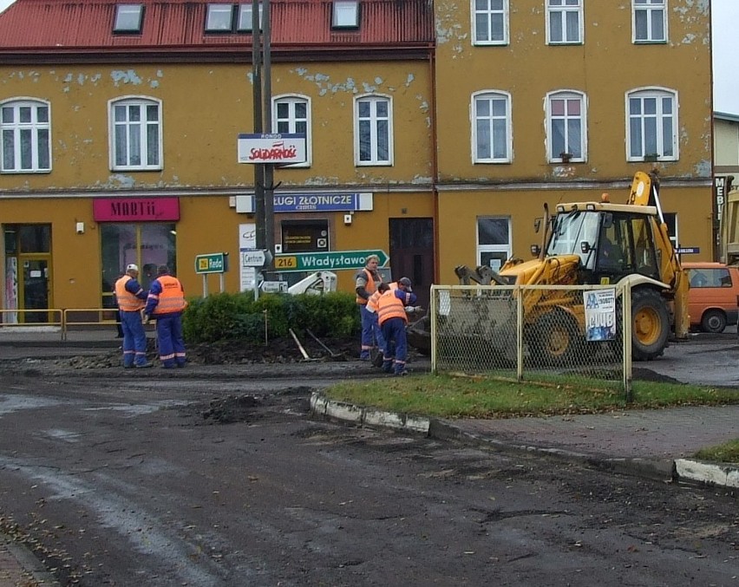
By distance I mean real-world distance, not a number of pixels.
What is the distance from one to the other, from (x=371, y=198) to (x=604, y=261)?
14182 mm

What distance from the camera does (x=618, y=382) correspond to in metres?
12.4

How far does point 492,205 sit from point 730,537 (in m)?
26.5

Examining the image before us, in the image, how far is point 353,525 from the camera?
733cm

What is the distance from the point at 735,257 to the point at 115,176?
59.4 ft

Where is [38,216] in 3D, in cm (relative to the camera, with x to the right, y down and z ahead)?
(-952, -222, 3288)

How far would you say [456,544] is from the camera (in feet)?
22.2

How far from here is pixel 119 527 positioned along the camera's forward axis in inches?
295

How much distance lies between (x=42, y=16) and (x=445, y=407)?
85.3ft

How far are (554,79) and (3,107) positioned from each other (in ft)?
52.3

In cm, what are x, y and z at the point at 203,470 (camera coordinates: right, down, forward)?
(-138, 147, 952)

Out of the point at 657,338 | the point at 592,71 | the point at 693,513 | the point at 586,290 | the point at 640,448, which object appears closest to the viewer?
the point at 693,513

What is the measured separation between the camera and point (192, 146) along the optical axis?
33.0m

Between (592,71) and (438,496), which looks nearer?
(438,496)

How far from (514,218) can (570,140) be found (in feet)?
9.08

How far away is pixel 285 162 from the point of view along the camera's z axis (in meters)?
22.8

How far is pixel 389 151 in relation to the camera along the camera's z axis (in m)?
33.2

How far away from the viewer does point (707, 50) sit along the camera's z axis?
33.0 meters

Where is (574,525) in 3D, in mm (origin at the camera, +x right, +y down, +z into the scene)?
(1285, 1456, 7156)

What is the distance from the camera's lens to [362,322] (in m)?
19.8

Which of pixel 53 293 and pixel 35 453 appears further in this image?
pixel 53 293

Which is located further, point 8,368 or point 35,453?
point 8,368

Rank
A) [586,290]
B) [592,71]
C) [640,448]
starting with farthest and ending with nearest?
1. [592,71]
2. [586,290]
3. [640,448]
